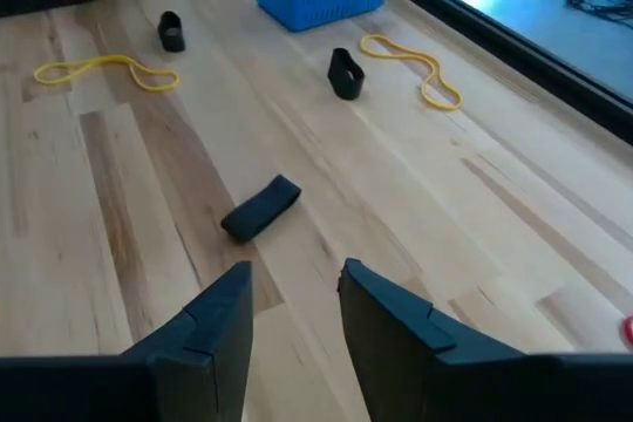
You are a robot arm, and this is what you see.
For the black frame rail at (587,95), give the up-or-down offset from the gripper's boresight in the wrist image.
a: 3 cm up
b: 3 cm down
-> a
What is the depth gap between the gripper fingertips and the black frame rail at (587,95), along the approach direction only?
a: 12 cm
b: 25 cm
c: 17 cm
-> b
The black frame rail at (587,95) is to the right of the end effector, true?
a: Yes
b: No
-> a
